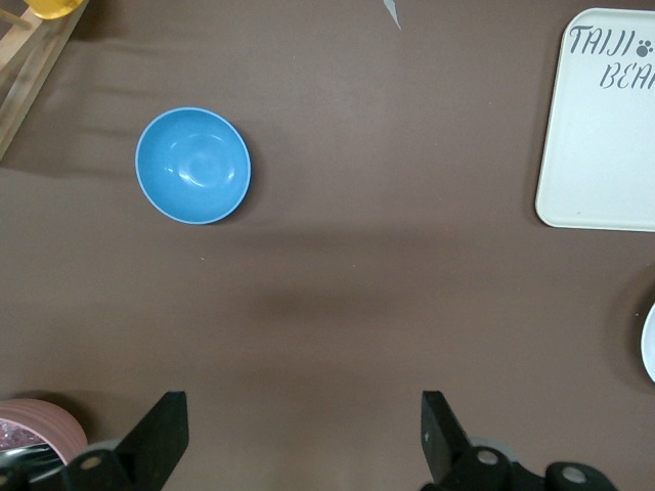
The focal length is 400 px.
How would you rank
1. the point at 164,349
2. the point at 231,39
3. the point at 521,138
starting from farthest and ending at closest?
the point at 164,349, the point at 521,138, the point at 231,39

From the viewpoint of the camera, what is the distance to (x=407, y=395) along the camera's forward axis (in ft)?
1.93

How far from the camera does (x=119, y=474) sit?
0.10m

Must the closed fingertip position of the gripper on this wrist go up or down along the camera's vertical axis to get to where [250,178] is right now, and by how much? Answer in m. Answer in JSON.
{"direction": "up", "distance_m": 0.155}

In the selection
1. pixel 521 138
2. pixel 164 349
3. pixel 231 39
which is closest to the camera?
pixel 231 39

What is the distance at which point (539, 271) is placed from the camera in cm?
54.8

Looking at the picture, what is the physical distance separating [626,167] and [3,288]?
85.8cm

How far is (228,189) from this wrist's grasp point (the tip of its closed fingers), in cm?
38.1

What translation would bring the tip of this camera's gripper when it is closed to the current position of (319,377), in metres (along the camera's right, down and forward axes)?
(-0.006, 0.125, 0.415)

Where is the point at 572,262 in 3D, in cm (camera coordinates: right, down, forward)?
(33.5, 1.7, 54.6)

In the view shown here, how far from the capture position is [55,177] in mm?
511

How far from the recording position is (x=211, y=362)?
572mm

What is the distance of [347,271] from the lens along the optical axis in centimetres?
54.4

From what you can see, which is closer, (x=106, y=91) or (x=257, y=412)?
(x=106, y=91)

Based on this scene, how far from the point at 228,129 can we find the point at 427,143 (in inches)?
9.73

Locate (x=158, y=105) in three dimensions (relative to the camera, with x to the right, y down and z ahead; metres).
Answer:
(-0.216, -0.180, 0.493)

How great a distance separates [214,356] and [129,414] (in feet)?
0.54

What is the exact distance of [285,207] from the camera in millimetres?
524

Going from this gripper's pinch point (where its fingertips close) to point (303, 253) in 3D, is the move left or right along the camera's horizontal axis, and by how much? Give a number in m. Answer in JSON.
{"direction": "left", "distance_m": 0.027}

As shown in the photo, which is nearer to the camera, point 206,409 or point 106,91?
point 106,91

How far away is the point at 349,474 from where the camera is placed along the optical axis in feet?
2.02

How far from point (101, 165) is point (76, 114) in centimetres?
6.8

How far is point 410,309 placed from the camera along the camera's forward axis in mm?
557

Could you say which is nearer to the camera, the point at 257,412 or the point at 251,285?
the point at 251,285

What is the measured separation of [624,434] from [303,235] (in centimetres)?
58.1

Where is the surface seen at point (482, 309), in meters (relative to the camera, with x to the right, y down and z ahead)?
(0.214, 0.084, 0.559)

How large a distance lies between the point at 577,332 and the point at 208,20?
0.65 metres
